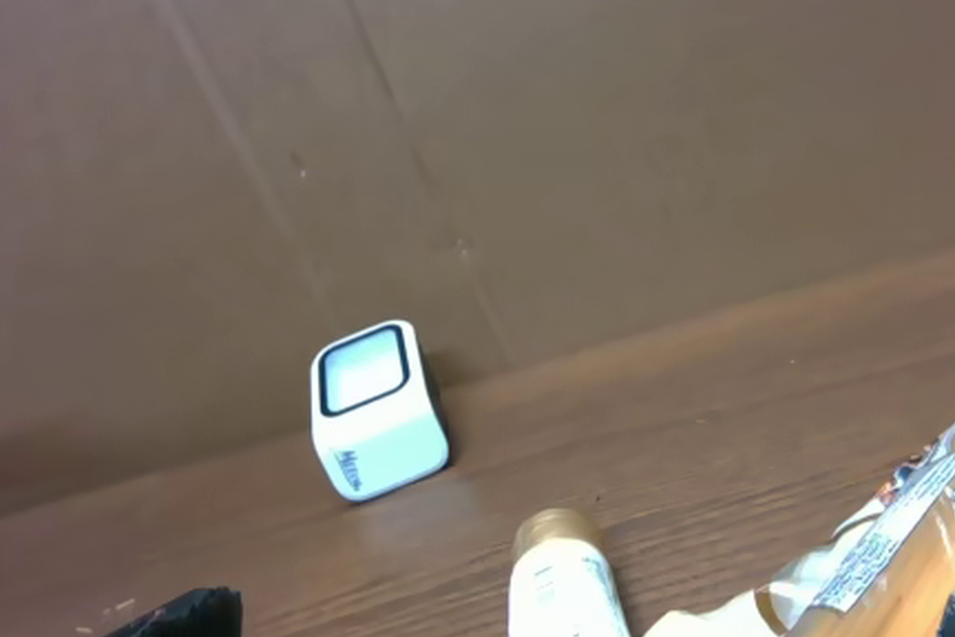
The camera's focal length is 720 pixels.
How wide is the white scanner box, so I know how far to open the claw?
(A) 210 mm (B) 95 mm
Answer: (B) 95 mm
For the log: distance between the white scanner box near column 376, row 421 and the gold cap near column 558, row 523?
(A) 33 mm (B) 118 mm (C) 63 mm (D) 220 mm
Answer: (D) 220 mm
